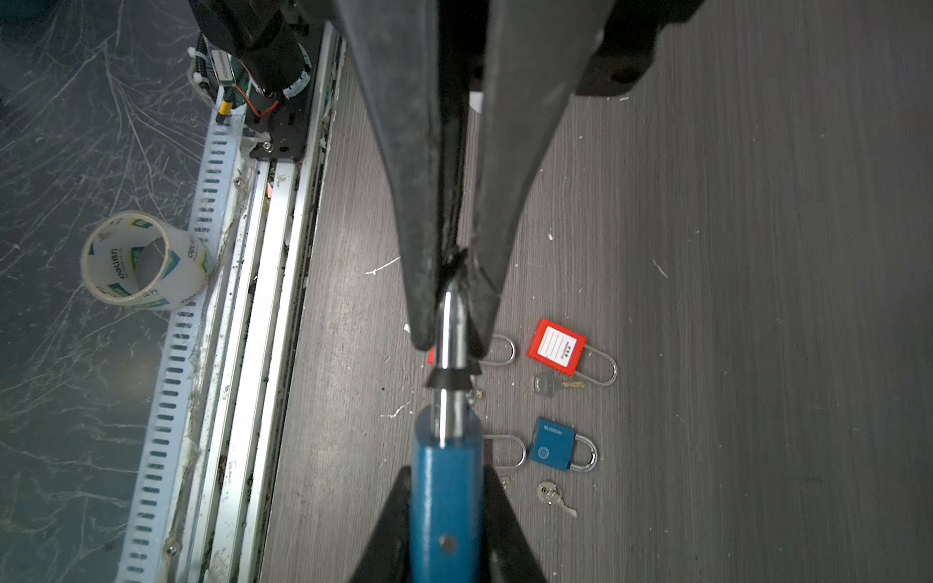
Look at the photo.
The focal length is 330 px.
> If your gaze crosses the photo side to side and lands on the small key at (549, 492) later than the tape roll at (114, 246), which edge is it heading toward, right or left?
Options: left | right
right
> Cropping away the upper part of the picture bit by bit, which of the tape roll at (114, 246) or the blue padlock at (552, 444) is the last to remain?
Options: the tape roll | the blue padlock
the blue padlock
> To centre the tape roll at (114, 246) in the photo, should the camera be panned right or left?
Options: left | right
left
